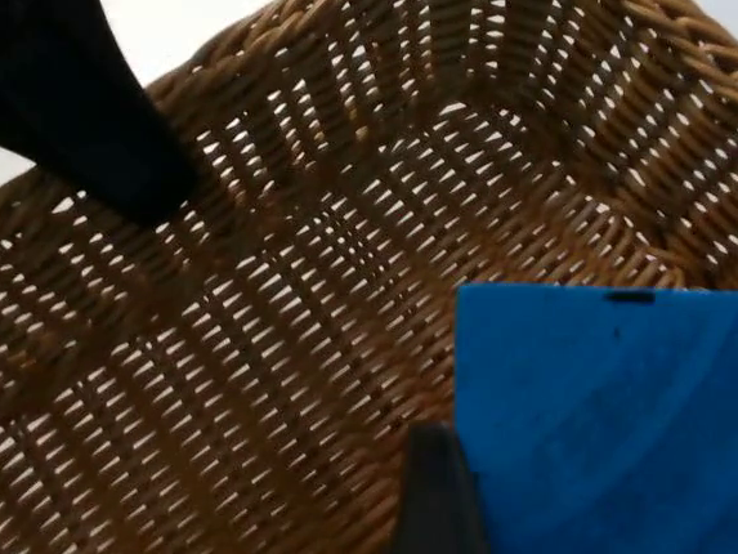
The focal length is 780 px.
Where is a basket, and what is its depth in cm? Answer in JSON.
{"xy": [452, 110], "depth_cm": 30.7}
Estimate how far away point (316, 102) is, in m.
0.267
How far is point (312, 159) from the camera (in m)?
0.288
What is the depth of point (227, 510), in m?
0.260
